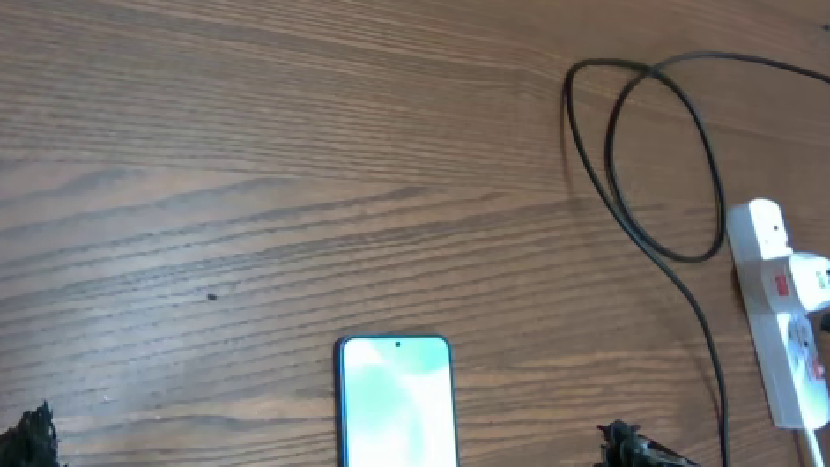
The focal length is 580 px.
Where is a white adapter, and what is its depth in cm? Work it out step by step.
Pixel: (786, 277)
Edge pixels: (770, 201), (823, 426)
Size in pixels = sqrt((823 - 770)^2 + (426 - 201)^2) = 231 px
Actual size ≈ 20.4 cm
Distance = focal length * actual size / size in pixels = 580 * 20.4 / 231 = 51.2 cm
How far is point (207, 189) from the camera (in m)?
0.303
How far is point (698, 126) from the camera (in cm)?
54.7
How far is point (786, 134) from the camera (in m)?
0.634
